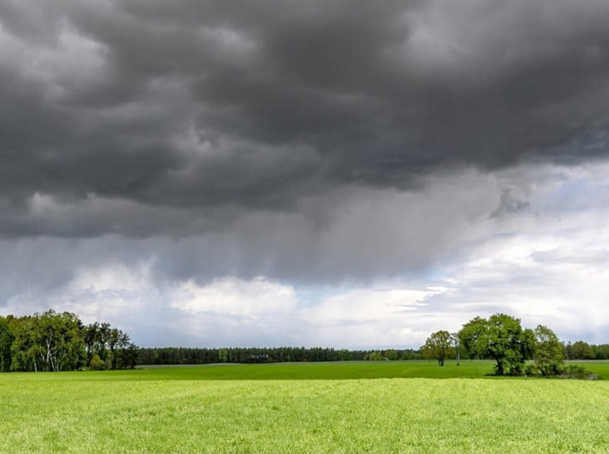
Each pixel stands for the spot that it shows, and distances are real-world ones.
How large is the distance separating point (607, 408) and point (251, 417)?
2377 centimetres

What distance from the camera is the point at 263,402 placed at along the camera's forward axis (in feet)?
135

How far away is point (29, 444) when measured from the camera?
25.1 m

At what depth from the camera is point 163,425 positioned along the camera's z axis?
99.7ft

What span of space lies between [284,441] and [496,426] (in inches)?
461

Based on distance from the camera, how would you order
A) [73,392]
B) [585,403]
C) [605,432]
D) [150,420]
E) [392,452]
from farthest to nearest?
[73,392] > [585,403] > [150,420] > [605,432] > [392,452]

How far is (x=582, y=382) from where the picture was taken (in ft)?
252

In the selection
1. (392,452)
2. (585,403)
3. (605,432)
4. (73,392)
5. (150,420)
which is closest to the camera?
(392,452)

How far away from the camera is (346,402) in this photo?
4073 cm

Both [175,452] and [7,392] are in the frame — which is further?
[7,392]

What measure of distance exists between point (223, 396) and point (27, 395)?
66.2ft

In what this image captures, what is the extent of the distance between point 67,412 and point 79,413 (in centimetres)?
123

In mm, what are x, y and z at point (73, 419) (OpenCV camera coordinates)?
(-13833, 11548, 33182)

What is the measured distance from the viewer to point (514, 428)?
93.3 ft

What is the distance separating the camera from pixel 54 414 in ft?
118

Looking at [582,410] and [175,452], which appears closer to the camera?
[175,452]

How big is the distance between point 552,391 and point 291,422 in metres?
33.3

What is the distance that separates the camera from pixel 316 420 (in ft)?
103

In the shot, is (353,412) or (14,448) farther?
(353,412)

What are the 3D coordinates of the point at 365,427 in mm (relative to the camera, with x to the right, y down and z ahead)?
(3115, 10328, 28887)

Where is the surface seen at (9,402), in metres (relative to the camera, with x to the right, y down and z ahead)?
(-24.04, 14.37, 45.04)

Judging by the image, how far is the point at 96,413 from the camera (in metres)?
35.9

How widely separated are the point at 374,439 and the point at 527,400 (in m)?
22.7
